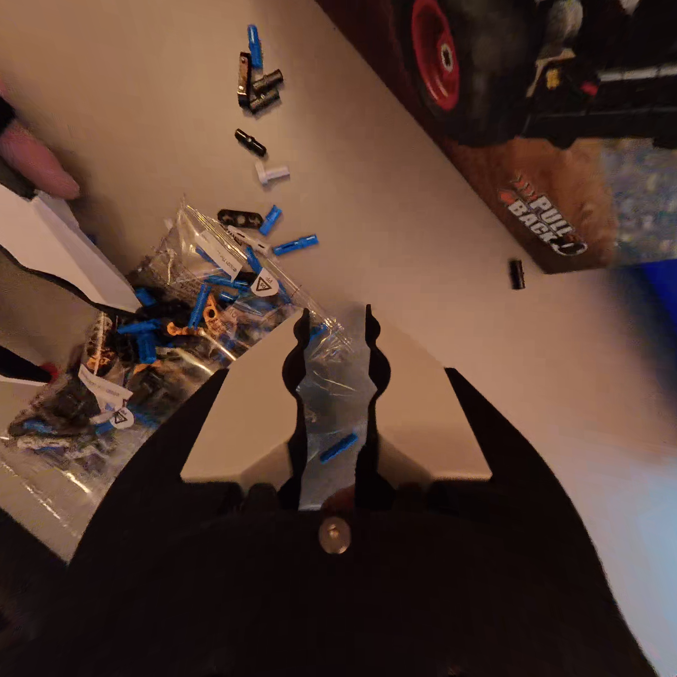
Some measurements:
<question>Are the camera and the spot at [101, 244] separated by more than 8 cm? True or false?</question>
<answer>true</answer>
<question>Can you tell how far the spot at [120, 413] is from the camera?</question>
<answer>roughly 15.3 cm</answer>
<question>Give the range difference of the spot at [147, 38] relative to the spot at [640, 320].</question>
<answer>roughly -2.5 cm</answer>
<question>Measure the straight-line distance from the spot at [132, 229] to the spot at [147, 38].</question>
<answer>roughly 9.2 cm</answer>
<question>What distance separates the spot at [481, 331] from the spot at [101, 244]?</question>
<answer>roughly 21.4 cm</answer>
